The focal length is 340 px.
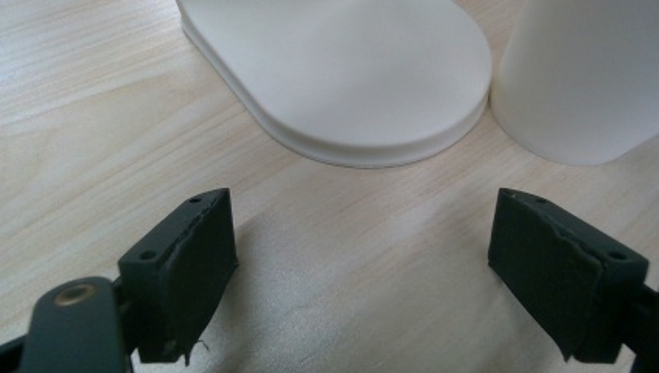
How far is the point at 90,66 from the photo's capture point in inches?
5.89

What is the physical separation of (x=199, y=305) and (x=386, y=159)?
0.262ft

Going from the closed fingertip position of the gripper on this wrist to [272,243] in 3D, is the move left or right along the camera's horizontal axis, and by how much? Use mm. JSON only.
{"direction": "left", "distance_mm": 28}

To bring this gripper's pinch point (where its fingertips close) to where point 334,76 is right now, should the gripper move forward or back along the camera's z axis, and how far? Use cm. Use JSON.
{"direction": "forward", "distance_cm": 2.0}

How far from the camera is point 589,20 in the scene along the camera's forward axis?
93 mm

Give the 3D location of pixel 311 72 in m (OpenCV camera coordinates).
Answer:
(-0.007, -0.046, 0.134)

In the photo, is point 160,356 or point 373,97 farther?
point 373,97

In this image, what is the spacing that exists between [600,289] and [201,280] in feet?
0.25

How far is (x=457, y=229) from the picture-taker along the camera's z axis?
11.4 cm

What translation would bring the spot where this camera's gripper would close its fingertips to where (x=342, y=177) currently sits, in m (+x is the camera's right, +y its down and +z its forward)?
(-0.005, -0.011, 0.009)

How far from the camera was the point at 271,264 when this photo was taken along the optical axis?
0.353 ft

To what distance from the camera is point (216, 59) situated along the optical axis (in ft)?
0.47

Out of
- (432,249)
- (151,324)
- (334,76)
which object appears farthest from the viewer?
(334,76)

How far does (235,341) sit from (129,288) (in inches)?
1.79

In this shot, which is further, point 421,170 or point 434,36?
point 434,36

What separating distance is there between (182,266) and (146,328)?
1.2cm

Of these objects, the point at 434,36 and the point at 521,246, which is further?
the point at 434,36

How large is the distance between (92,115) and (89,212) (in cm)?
4.5

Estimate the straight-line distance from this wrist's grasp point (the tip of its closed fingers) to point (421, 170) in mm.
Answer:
30

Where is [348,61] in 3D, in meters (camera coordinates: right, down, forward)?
(0.008, -0.051, 0.137)

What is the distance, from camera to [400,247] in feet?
0.36

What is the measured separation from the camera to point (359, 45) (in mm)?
141

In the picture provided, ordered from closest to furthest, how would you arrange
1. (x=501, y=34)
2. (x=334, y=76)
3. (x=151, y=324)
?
(x=151, y=324), (x=334, y=76), (x=501, y=34)

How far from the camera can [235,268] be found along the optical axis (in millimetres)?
104

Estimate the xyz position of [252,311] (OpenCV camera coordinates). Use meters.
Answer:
(-0.023, 0.037, 0.101)

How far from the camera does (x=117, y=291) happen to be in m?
0.06

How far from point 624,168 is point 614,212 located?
0.066 feet
